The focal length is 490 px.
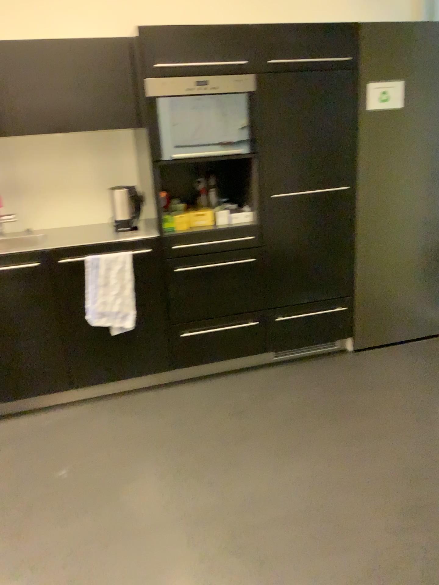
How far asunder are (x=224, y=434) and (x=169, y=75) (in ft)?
5.77

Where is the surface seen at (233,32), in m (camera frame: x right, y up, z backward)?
(0.07, 1.25, -2.40)

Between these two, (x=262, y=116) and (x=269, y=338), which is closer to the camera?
(x=262, y=116)

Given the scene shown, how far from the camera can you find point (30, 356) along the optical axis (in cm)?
253

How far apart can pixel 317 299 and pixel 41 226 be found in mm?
1730

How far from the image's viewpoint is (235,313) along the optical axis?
282cm

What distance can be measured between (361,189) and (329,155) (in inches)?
11.7

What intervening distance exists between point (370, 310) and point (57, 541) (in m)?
2.18

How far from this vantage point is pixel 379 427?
2.33 meters

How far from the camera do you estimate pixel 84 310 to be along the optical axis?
2506 mm

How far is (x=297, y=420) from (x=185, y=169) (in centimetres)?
171

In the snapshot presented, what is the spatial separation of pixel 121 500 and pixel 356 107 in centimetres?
229

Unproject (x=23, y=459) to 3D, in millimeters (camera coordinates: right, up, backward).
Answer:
(-907, -804, -2258)

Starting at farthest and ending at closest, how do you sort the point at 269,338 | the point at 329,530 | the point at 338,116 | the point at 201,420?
1. the point at 269,338
2. the point at 338,116
3. the point at 201,420
4. the point at 329,530

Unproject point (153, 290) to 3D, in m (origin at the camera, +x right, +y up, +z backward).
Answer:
(-0.35, -0.02, -2.63)

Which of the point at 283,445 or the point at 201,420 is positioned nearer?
the point at 283,445

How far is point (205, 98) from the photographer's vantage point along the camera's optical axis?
8.03ft

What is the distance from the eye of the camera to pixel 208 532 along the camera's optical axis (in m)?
1.77

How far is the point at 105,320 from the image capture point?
2.54 metres

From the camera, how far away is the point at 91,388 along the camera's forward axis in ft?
8.87

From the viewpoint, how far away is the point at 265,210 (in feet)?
8.87

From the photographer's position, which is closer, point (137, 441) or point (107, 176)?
point (137, 441)

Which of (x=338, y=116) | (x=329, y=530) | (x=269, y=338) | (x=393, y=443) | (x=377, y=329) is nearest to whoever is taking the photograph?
(x=329, y=530)
